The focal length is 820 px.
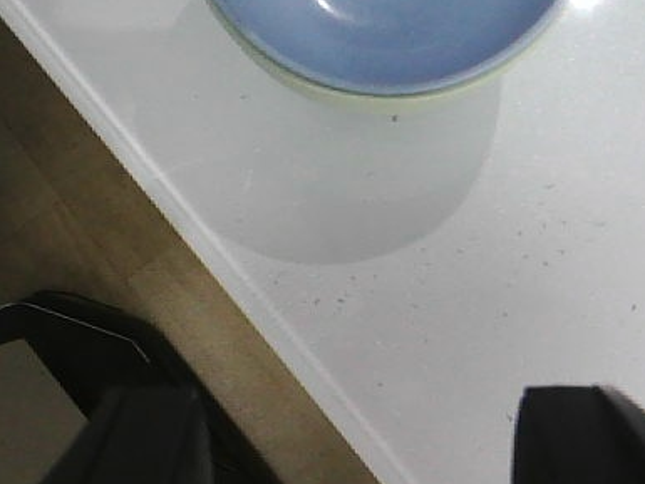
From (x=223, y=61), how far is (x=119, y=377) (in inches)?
29.51

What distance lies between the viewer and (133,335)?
1.077 meters

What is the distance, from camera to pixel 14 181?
1226mm

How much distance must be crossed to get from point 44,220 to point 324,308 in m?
0.990

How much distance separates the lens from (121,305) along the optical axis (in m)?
1.172

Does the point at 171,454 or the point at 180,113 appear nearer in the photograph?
the point at 171,454

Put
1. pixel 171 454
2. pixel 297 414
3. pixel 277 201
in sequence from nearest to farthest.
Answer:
1. pixel 171 454
2. pixel 277 201
3. pixel 297 414

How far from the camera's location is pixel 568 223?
0.311m

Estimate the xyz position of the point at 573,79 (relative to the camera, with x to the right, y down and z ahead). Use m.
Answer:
(0.099, -0.064, 0.324)

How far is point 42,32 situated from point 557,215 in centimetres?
21.6

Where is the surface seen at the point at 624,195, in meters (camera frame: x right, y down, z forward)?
(0.115, -0.018, 0.313)

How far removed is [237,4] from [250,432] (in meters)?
0.904

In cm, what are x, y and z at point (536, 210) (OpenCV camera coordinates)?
(8.2, -1.2, 31.3)

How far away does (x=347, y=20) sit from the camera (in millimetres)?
314

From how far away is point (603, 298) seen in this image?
30.5cm

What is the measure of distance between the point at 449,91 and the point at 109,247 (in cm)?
99.4

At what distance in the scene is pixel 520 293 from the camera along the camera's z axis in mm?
306

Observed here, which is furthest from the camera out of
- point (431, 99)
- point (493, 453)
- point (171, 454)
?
point (493, 453)

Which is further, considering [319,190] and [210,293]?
[210,293]

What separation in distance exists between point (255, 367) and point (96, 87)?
0.834m

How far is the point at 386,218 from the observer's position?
1.030 feet

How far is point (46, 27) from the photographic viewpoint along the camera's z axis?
0.336 m

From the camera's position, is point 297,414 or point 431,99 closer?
point 431,99
